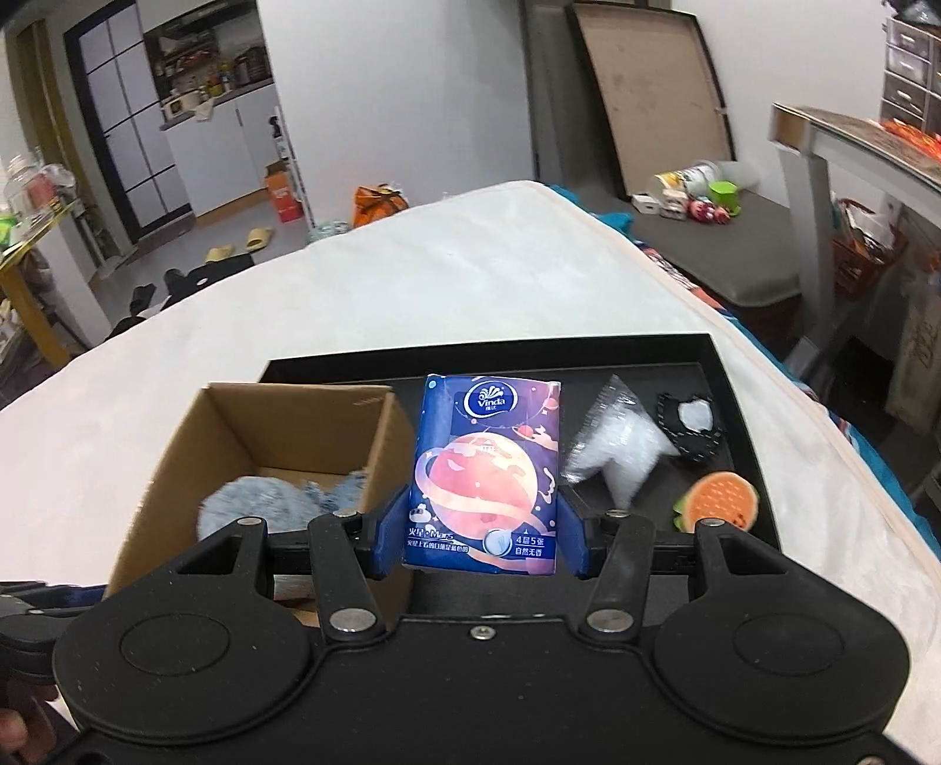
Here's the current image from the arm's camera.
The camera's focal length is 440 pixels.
To get the blue tissue pack over to the brown cardboard box located at (299, 434), would it have to go right or left in the image? Answer: Left
To be at the brown cardboard box located at (299, 434), must the blue tissue pack go farther from the camera or closer to it? Answer: Farther
Where is the black tray located at (677, 365) relative to the brown cardboard box located at (299, 434) in the image, left or right? Answer: Right
